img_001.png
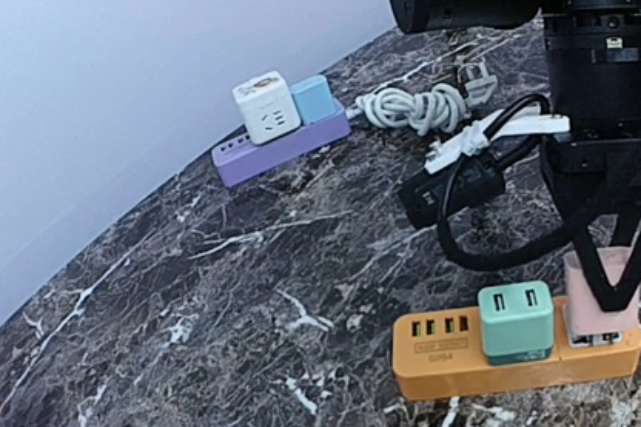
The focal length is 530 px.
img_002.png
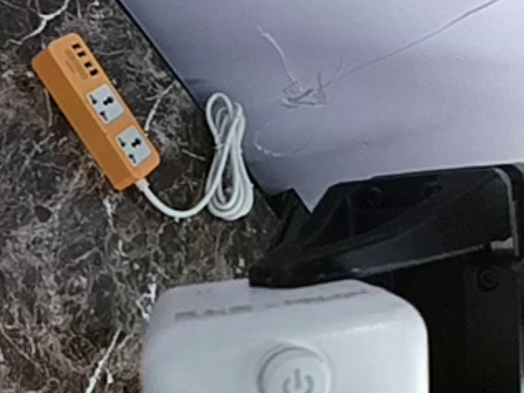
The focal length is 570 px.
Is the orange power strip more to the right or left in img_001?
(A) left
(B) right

(B) right

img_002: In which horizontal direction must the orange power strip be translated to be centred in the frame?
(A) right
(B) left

(A) right

